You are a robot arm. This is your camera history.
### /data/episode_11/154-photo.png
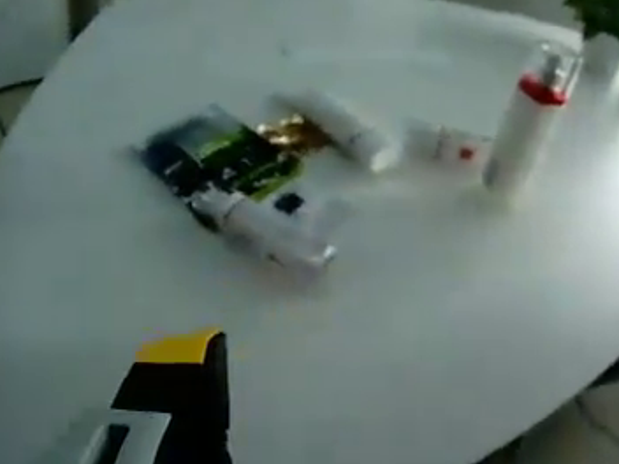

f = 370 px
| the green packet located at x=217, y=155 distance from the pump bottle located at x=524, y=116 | 0.29 m |
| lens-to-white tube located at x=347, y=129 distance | 0.36 m |
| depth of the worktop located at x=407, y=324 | 0.25 m |
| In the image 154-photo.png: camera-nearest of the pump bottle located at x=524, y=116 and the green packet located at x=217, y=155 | the pump bottle |
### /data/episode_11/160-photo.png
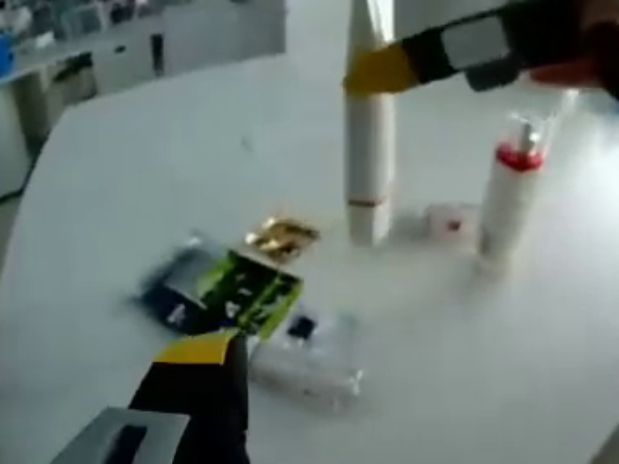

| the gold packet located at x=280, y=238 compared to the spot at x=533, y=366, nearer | the spot at x=533, y=366 |
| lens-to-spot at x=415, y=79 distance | 0.17 m |
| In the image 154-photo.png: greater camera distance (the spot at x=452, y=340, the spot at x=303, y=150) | the spot at x=303, y=150 |
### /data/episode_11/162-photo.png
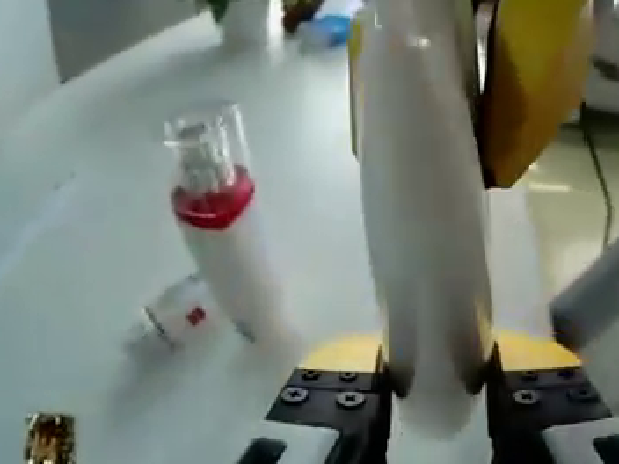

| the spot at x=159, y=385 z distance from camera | 0.24 m |
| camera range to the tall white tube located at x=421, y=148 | 0.06 m |
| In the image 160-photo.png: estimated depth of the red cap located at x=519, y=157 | 0.27 m |
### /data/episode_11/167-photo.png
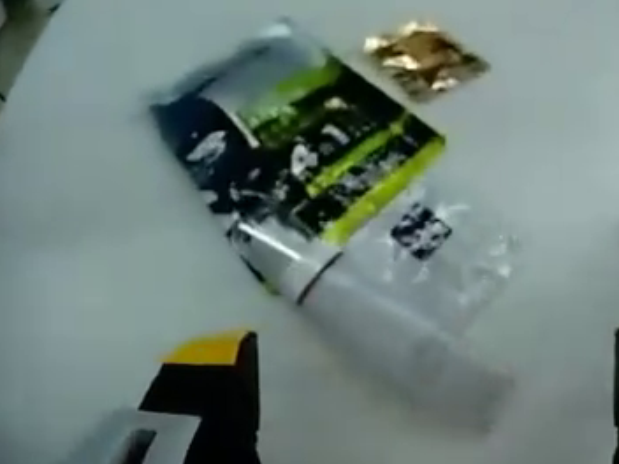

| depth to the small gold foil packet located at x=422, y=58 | 0.21 m |
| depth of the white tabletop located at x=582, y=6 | 0.22 m |
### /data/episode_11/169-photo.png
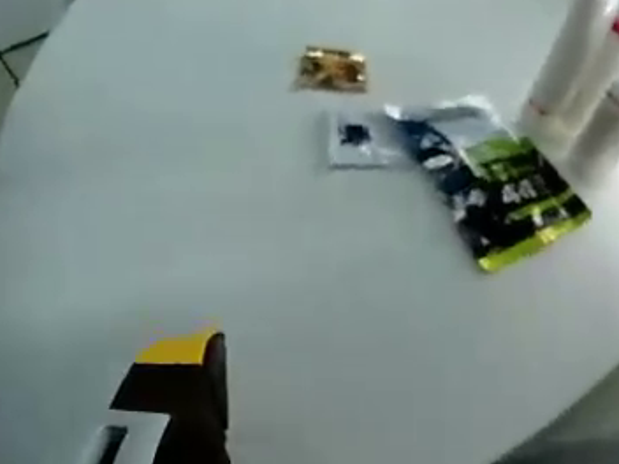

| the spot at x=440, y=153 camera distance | 0.26 m |
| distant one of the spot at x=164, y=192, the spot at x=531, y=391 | the spot at x=164, y=192 |
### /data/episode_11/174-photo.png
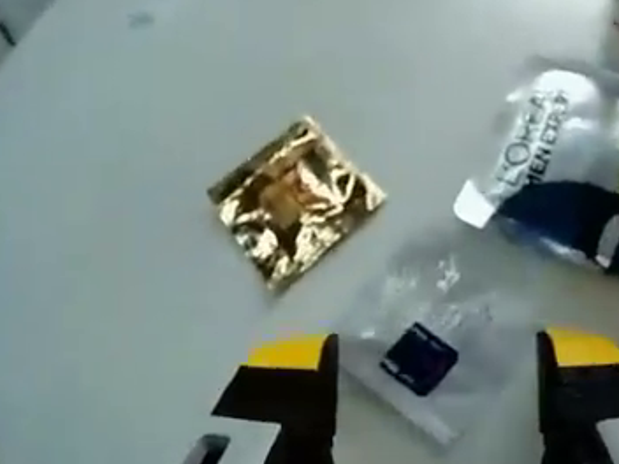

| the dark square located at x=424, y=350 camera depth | 0.13 m |
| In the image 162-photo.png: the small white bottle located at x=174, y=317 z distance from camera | 0.25 m |
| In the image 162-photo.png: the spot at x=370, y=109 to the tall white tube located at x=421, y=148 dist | 0.01 m |
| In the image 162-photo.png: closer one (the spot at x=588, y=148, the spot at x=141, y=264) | the spot at x=141, y=264 |
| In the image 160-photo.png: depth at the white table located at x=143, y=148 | 0.62 m |
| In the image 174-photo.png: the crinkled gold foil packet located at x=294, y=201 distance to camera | 0.17 m |
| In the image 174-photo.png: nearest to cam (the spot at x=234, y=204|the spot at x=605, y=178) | the spot at x=605, y=178 |
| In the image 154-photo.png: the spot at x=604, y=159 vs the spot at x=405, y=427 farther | the spot at x=604, y=159 |
